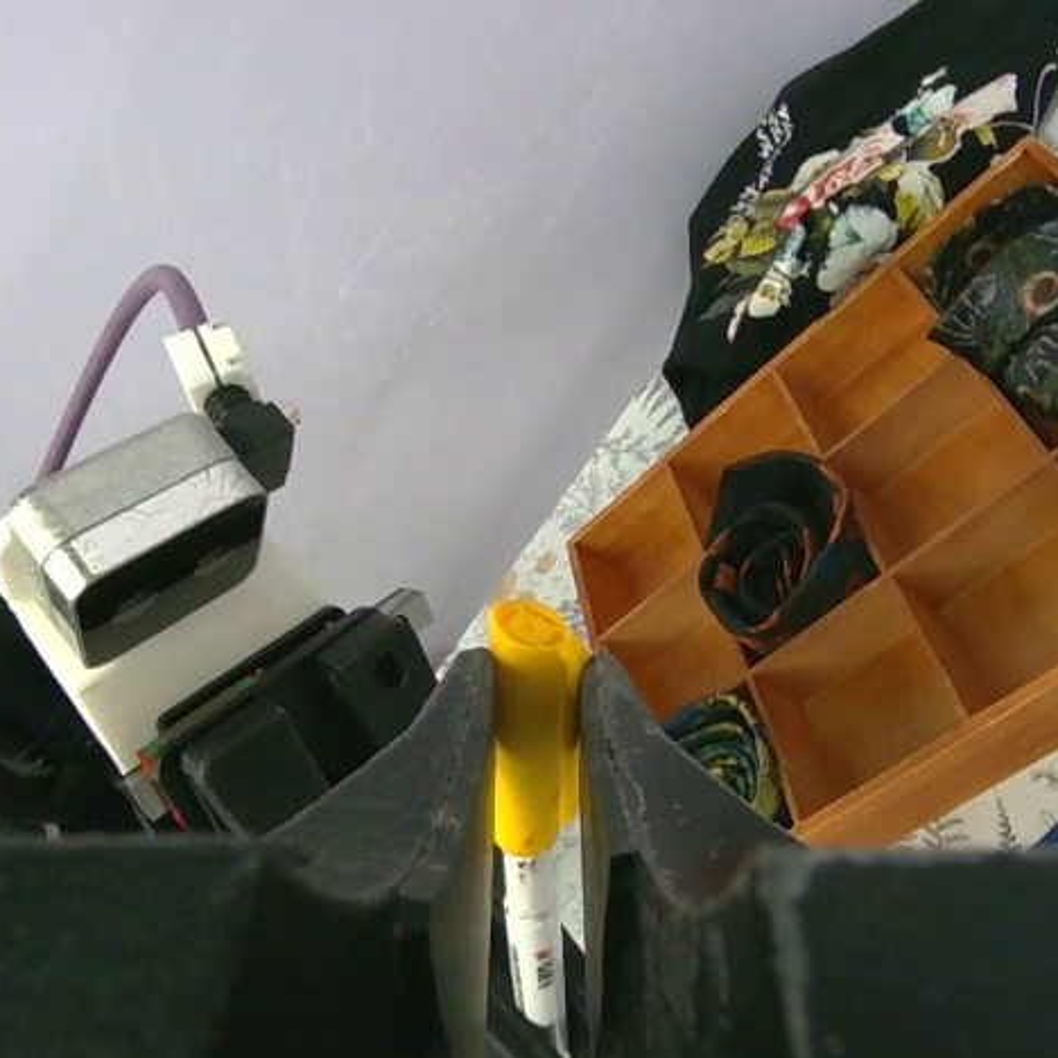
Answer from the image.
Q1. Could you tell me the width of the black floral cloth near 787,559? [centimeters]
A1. about 9.1 centimeters

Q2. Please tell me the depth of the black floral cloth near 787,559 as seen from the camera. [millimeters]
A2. about 488 millimeters

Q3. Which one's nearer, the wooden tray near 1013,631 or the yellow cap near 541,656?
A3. the yellow cap

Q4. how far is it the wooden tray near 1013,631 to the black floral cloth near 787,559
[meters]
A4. about 0.108 meters

